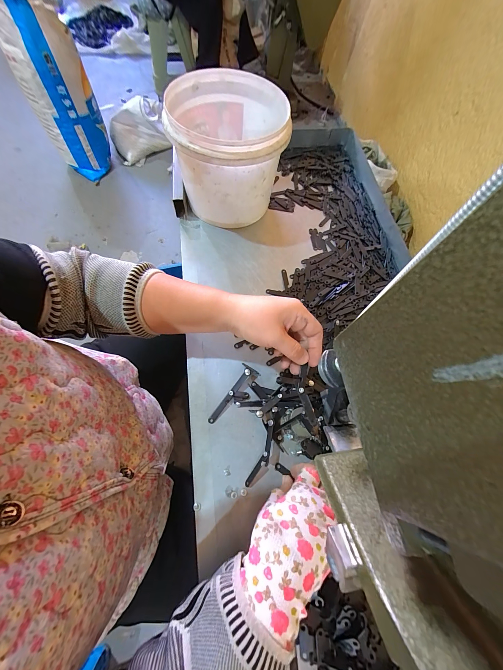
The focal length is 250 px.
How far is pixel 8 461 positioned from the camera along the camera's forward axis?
169mm

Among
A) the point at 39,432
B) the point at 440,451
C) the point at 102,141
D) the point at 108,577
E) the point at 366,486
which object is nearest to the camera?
the point at 440,451

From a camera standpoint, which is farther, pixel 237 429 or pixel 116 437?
pixel 237 429

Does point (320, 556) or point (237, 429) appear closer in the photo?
point (320, 556)

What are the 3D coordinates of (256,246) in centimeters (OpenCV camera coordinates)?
(0.9, -16.5, 45.7)

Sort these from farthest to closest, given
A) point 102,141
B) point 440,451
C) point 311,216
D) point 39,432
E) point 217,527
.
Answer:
point 102,141 > point 311,216 > point 217,527 > point 39,432 > point 440,451

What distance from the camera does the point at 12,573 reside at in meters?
0.156

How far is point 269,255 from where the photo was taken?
44.9cm

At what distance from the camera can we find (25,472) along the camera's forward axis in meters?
0.174

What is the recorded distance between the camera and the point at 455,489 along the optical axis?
0.069 m

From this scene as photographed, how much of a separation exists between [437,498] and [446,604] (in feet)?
0.217

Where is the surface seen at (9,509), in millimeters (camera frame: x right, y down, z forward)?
(-166, 119, 168)

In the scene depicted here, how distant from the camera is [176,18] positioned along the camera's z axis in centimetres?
163.1

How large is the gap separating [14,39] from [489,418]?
75.34 inches

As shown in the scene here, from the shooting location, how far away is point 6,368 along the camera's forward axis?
0.590 ft

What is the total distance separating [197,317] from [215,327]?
2.5 centimetres

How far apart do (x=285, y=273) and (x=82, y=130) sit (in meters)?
1.694

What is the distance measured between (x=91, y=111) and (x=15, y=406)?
181.1 cm

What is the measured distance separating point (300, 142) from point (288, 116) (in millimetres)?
246

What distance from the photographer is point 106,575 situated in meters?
0.216

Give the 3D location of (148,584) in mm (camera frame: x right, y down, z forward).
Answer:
(-166, 403, 397)

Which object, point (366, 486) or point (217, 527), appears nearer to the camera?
point (366, 486)

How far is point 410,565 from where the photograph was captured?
11.3 centimetres
